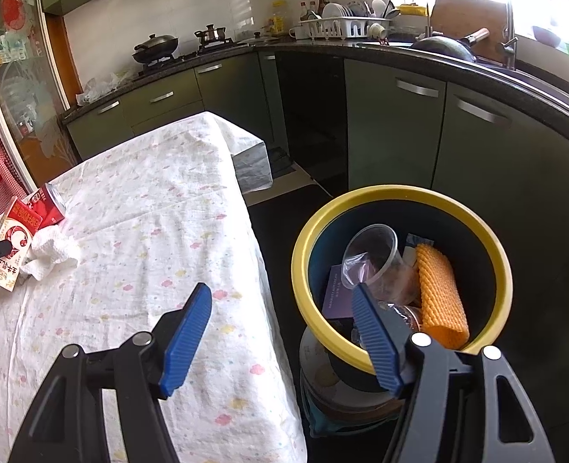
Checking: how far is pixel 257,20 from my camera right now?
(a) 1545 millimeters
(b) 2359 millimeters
(a) 1545 millimeters
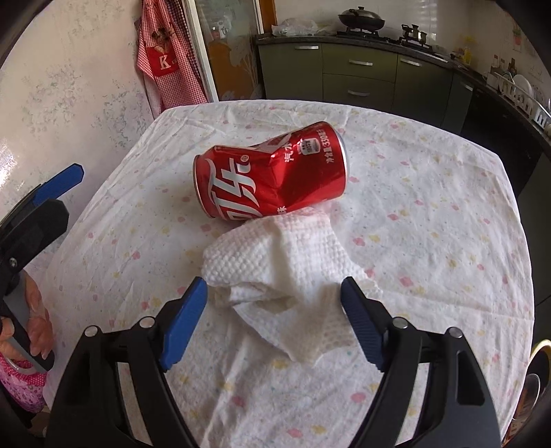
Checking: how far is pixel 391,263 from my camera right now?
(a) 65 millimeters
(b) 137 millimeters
(b) 137 millimeters
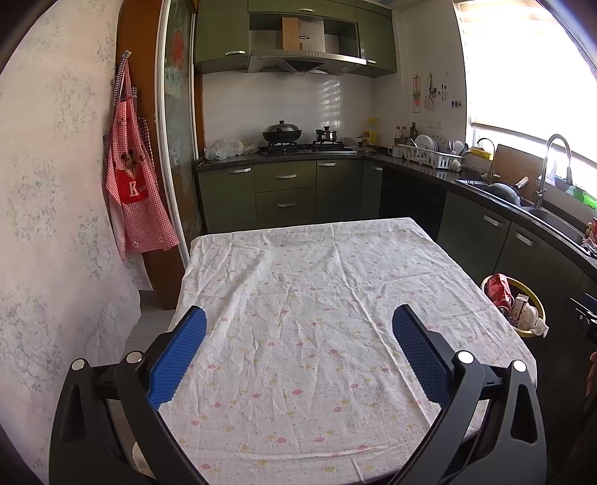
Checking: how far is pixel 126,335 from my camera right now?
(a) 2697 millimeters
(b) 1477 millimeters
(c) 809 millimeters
(c) 809 millimeters
